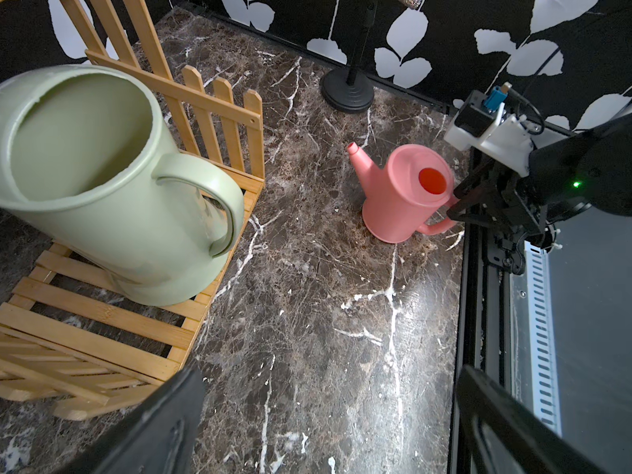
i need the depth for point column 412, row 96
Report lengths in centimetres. 64.0 centimetres
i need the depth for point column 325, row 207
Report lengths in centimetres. 44.1 centimetres
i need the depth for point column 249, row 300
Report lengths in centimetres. 37.1 centimetres
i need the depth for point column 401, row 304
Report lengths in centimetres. 39.7 centimetres
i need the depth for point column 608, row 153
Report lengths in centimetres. 17.7 centimetres
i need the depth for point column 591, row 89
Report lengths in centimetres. 53.0 centimetres
